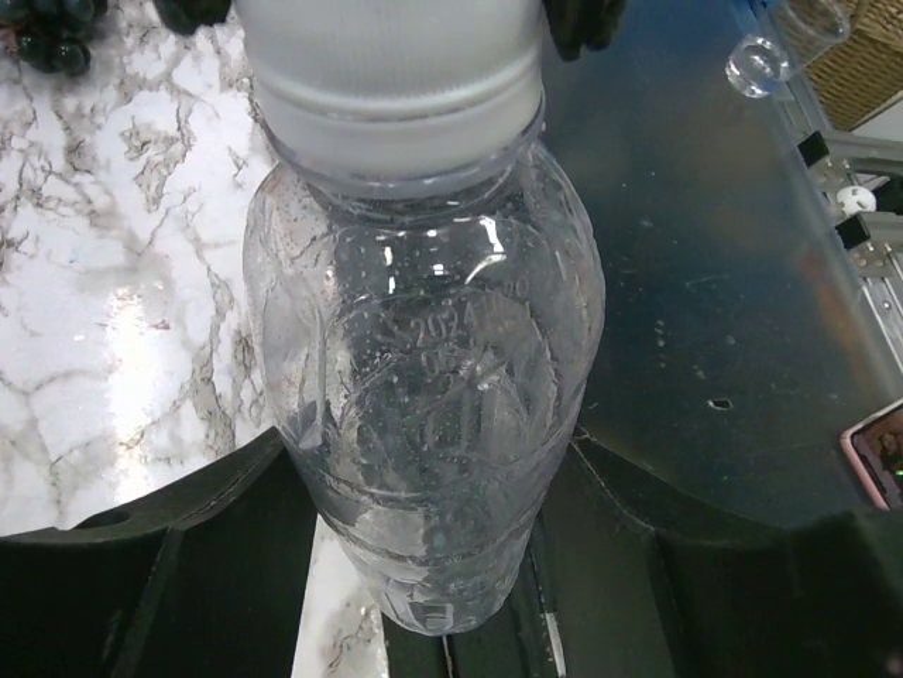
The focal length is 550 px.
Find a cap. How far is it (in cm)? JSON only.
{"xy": [374, 88], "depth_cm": 4.7}
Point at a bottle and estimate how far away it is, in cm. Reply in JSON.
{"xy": [425, 283], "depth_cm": 6.6}
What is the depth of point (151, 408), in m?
0.309
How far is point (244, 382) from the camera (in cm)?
33.2
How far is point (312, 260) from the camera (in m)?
0.068
